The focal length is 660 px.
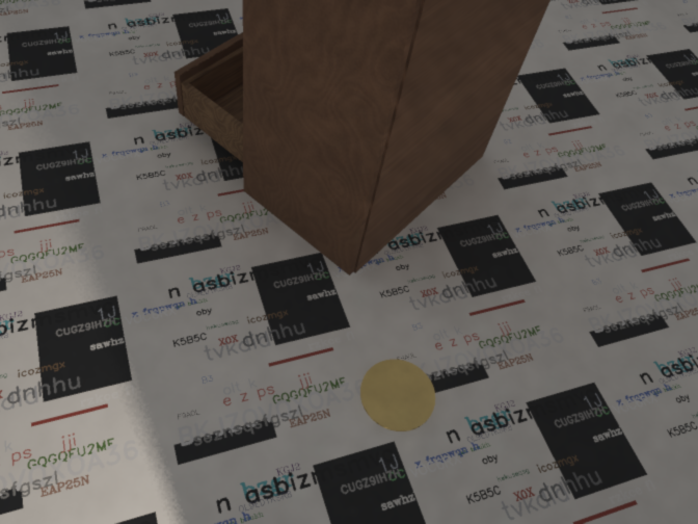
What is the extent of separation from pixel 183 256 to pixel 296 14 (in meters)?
0.386

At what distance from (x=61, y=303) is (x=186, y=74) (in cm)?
38.5

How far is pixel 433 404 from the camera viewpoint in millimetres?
836

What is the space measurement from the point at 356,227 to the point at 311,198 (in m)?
0.080

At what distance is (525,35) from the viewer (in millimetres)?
869

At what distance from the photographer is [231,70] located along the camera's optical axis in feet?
3.434

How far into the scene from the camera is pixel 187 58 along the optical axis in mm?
1143

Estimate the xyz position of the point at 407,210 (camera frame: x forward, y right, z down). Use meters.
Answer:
(0.947, 0.084, -0.074)

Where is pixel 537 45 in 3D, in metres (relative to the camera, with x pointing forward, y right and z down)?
(1.288, 0.364, -0.419)

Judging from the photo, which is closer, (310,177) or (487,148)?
(310,177)

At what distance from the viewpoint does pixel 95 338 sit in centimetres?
82.8

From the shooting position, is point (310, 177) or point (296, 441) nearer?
point (296, 441)

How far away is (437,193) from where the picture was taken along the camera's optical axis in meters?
1.022

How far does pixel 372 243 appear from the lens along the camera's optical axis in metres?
0.912

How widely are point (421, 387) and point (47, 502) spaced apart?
460mm

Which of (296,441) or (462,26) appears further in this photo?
(296,441)

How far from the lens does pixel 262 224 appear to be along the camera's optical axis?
3.162ft
